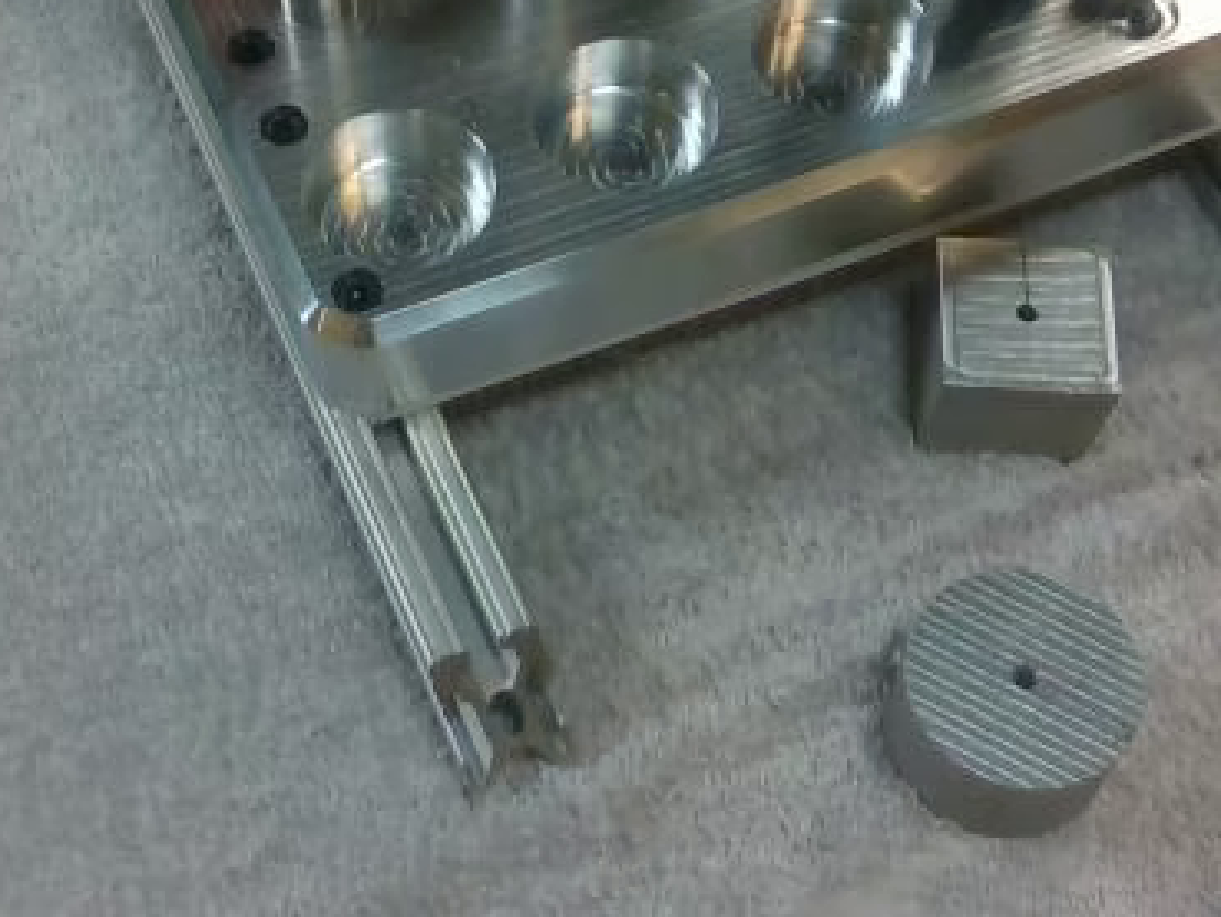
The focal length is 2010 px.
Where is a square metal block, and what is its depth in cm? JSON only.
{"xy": [1014, 339], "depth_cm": 44.4}
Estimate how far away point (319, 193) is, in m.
0.426
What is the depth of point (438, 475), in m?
0.433
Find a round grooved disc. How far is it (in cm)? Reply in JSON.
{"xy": [1020, 686], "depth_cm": 40.8}
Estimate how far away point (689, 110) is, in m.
0.436
